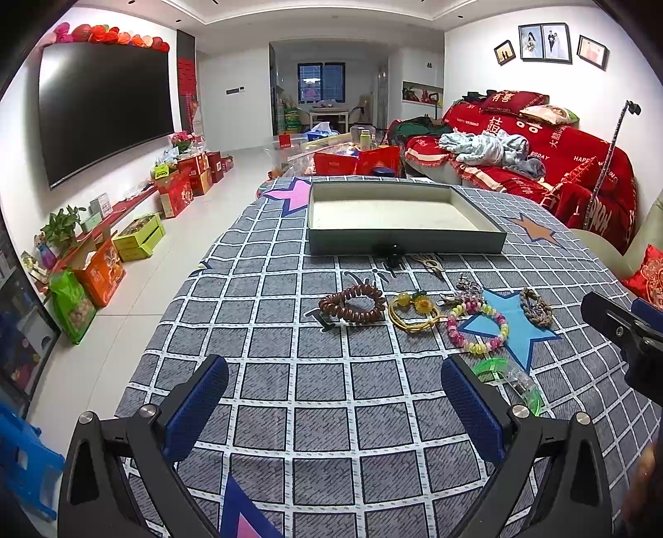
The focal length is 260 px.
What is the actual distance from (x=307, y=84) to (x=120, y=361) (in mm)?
6406

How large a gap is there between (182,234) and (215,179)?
4.271 ft

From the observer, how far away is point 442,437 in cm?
14.4

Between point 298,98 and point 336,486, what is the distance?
6.642 metres

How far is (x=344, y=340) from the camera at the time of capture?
0.218 m

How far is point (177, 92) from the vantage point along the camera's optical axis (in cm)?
210.1

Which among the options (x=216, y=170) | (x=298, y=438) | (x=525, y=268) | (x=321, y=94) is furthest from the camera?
(x=321, y=94)

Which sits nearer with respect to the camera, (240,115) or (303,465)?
(303,465)

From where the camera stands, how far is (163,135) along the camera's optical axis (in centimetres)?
195.6

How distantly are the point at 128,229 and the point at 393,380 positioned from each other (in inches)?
77.43

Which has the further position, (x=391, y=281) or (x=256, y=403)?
(x=391, y=281)

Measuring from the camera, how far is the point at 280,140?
92.3cm

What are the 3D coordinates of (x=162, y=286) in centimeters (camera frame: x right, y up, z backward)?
(-93.7, -1.4, -116.5)

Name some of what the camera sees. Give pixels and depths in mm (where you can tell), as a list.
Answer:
- braided bracelet [535,308]
- grey checked cloth [323,414]: 164 mm
- small gold clip [431,263]: 307 mm
- green bangle [514,383]
- yellow bead cord [414,313]
- grey-green shallow box [406,242]: 318 mm

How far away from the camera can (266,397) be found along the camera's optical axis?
174 mm

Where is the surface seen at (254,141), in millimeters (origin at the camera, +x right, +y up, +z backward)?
(-1513, 2683, -4120)

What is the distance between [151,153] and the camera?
1.923 m

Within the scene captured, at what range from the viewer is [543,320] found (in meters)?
0.213
